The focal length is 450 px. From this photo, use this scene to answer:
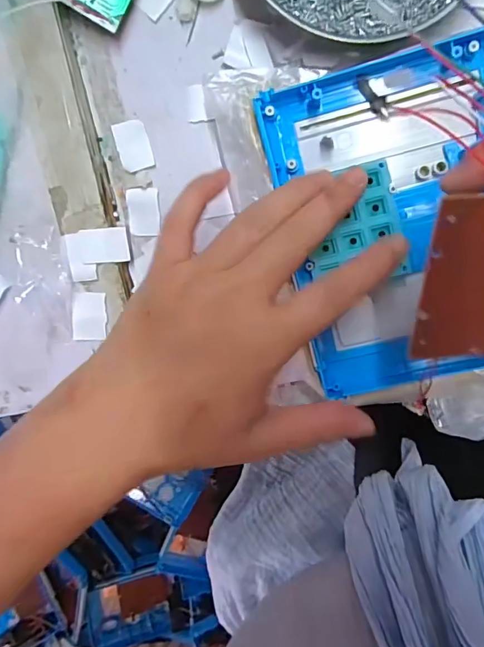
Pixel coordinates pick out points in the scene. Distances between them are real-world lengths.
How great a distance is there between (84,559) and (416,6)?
0.72 metres

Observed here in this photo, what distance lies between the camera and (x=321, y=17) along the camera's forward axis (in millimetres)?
232

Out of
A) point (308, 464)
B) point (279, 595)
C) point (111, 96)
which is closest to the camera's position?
point (279, 595)

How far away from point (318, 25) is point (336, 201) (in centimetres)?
11.0

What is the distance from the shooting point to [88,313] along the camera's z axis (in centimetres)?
28.3

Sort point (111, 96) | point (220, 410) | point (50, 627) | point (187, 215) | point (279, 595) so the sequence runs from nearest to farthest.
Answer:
point (220, 410) → point (187, 215) → point (279, 595) → point (111, 96) → point (50, 627)

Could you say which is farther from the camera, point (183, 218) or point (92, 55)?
point (92, 55)

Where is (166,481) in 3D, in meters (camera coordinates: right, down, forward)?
(-0.103, 0.217, 0.653)

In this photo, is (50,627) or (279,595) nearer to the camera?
(279,595)

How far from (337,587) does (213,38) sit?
0.985 feet

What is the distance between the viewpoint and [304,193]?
0.21m

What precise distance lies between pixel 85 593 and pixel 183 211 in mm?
671

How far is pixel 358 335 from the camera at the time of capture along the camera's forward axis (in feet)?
0.81

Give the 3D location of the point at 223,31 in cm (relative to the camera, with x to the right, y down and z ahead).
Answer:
(-1.1, -17.1, 25.1)

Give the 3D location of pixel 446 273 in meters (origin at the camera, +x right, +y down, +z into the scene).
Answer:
(0.075, -0.019, 0.158)

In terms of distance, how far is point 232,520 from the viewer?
15.90 inches

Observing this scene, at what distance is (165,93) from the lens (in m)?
0.26

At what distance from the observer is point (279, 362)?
192 mm

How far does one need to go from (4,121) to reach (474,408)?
316mm

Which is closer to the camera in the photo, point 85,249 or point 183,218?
point 183,218

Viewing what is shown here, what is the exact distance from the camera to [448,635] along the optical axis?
0.17m

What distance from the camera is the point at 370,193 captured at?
0.22 meters

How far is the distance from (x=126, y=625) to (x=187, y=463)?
2.349 ft
